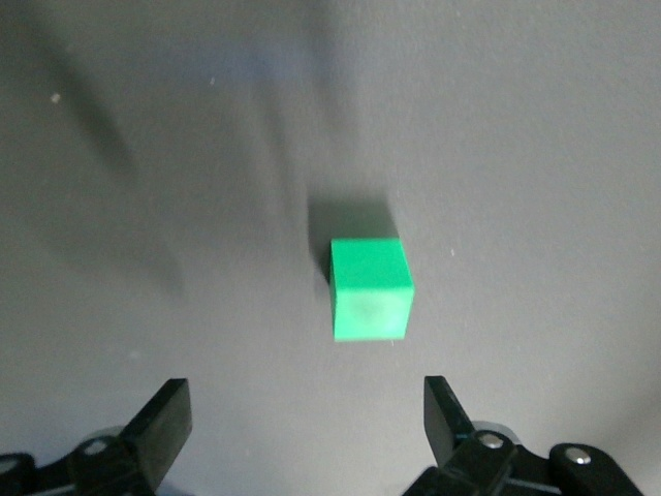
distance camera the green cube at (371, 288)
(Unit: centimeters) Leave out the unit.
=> 17
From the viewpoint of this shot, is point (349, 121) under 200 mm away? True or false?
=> true
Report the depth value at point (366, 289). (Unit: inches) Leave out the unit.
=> 7
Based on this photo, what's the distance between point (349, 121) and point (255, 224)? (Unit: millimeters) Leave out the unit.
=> 65
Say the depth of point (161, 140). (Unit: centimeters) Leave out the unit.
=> 16
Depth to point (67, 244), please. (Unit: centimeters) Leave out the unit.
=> 19
